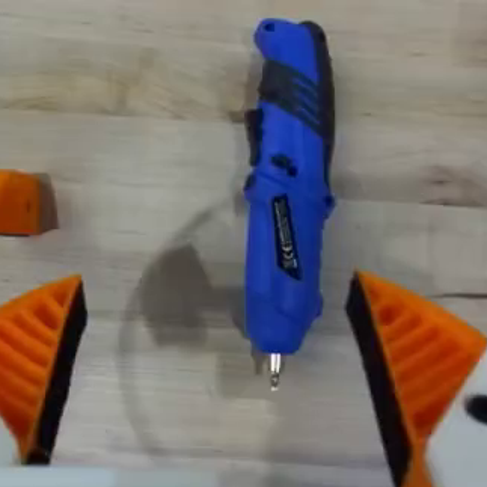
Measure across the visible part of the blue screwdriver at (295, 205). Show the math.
Physical size ≈ 5.2 cm
Endpoints: (249, 205), (333, 205)
Apparent size = 333 - 249 = 84 px
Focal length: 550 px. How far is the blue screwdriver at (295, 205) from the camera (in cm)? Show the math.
Distance = focal length × physical size / apparent size = 550 × 5.2 / 84 = 34.0 cm
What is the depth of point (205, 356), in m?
0.372
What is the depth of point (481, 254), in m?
0.364
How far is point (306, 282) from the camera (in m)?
0.326
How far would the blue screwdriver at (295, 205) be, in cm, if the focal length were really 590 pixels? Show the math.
Distance = focal length × physical size / apparent size = 590 × 5.2 / 84 = 36.5 cm
